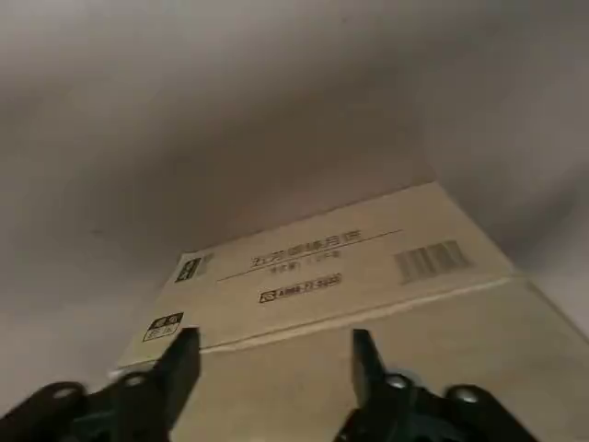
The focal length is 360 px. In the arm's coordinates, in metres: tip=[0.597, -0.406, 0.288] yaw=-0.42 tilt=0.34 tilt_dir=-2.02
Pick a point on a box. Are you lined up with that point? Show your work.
Box: pixel (398, 266)
Going straight down, the gripper lands at: (294, 158)
Offset right in the image ≈ 0.090 m
Offset up in the image ≈ -0.052 m
Image right, in the arm's axes = (cos(yaw), sin(yaw)) = (cos(-0.42), sin(-0.42)) = (0.913, -0.408)
Image up, in the arm's axes = (-sin(yaw), cos(yaw)) = (0.408, 0.913)
Move = offset right · image right + offset up · image up = 0.090 · (0.913, -0.408) + (-0.052) · (0.408, 0.913) = (0.061, -0.084) m
Goal = tip + move = (0.597, -0.406) + (0.061, -0.084) = (0.658, -0.490) m
Length of the move = √(0.061² + (-0.084)²) = 0.104 m
Lined up (within 0.02 m)? 0.104 ≥ 0.02, so no
